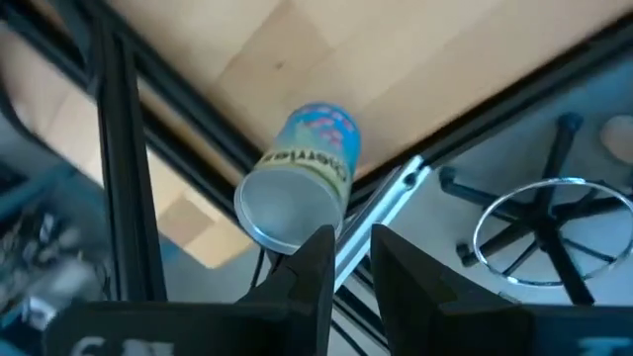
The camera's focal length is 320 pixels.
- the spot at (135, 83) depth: 22 centimeters
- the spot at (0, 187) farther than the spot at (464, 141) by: 116 centimeters
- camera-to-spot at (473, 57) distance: 21 centimeters
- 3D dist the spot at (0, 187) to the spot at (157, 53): 173 centimeters
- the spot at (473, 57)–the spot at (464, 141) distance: 6 centimeters
